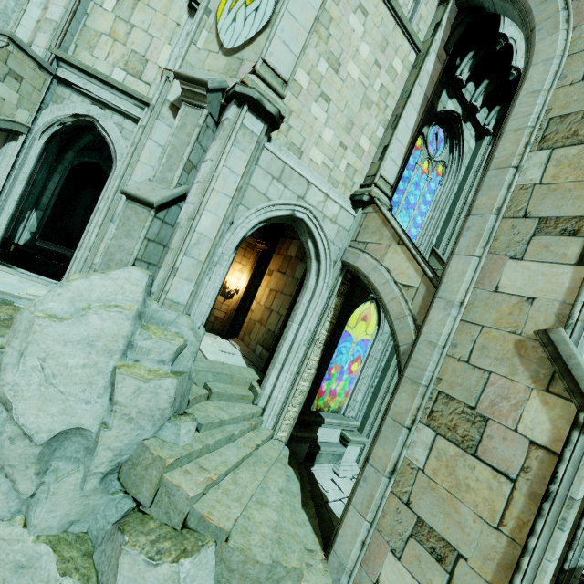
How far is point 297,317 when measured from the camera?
823 centimetres

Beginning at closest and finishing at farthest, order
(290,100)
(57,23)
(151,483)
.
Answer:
(151,483), (290,100), (57,23)

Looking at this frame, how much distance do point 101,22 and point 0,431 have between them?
12.4 m

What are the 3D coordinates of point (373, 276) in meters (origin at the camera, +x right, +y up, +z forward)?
(2.02, 0.37, 7.21)

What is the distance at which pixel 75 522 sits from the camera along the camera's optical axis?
4.99 m

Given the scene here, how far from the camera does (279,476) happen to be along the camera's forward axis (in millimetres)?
6770

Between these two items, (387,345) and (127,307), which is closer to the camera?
(127,307)

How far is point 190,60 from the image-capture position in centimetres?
647

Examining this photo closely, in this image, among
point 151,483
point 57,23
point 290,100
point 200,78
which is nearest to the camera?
point 151,483

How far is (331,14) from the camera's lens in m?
7.12

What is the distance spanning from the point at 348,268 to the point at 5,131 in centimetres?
1127

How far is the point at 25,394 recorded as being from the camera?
13.9 feet

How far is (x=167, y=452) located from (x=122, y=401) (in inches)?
48.6

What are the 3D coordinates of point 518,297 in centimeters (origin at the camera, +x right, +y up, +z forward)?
(369, -10, 475)

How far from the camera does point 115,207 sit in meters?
6.27

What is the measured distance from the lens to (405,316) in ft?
20.3

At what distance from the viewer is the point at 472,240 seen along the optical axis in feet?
18.3

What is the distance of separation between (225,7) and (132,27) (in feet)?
19.8

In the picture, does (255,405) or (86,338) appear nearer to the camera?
(86,338)

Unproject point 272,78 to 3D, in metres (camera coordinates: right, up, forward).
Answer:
(-0.41, 4.47, 6.12)

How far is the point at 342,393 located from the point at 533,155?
9.84m

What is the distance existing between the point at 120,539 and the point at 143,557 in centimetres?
56
